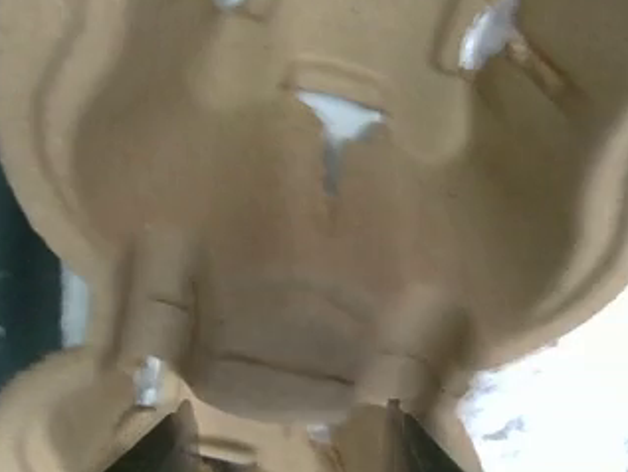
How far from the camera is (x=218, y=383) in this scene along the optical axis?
14.2 centimetres

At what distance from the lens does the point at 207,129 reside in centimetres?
14.6

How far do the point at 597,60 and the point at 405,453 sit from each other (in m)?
0.070

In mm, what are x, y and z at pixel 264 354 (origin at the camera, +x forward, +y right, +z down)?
(140, -9, 21)

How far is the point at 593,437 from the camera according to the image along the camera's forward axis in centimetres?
21.5

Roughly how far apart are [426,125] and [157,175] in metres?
0.055

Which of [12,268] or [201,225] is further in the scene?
[12,268]

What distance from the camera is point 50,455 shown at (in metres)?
0.157

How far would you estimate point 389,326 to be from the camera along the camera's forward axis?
137 millimetres

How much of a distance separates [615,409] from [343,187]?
0.367ft

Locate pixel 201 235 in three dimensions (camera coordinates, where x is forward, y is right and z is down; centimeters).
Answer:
(13.3, -1.9, 0.0)

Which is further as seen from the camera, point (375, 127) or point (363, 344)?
point (375, 127)

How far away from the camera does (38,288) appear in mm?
190

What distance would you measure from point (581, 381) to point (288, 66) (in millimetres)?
115

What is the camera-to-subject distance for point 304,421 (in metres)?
0.146

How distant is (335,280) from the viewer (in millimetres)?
136

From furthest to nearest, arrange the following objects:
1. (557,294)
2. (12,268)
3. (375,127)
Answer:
(12,268), (375,127), (557,294)

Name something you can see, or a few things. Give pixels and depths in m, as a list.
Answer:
- pulp carrier (415, 106): 0.157 m
